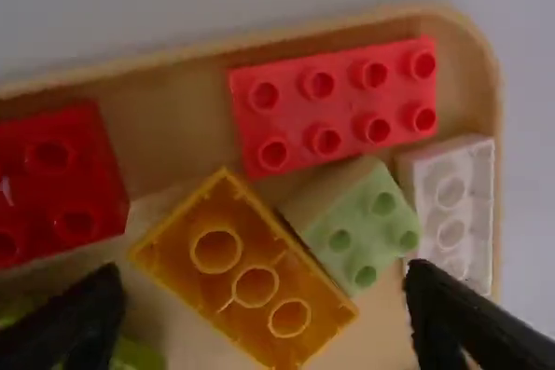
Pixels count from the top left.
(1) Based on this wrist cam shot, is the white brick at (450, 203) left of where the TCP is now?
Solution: no
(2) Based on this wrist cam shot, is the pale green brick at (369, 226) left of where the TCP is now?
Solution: no
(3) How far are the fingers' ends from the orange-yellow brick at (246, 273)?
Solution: approximately 0.8 centimetres
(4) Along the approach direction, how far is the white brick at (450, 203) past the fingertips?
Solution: approximately 3.4 centimetres
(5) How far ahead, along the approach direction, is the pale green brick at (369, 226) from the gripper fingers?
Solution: approximately 1.8 centimetres
